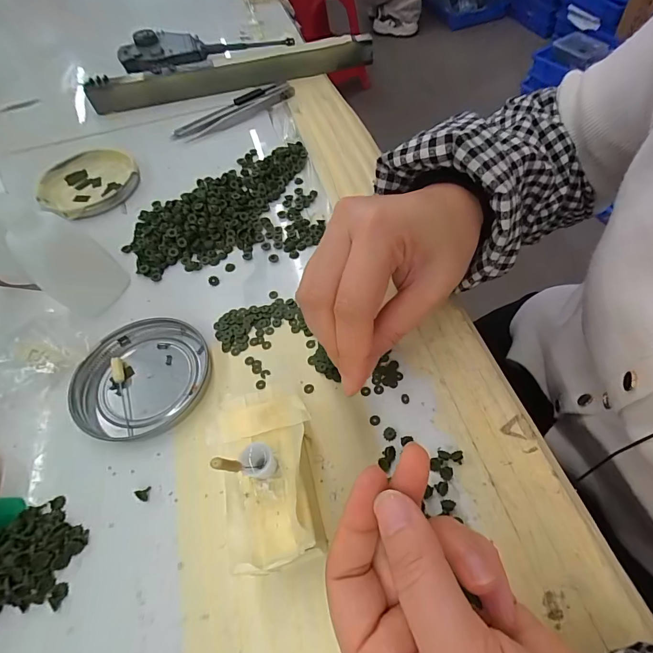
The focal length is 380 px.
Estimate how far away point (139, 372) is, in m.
0.23
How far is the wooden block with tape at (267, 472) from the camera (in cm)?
18.9
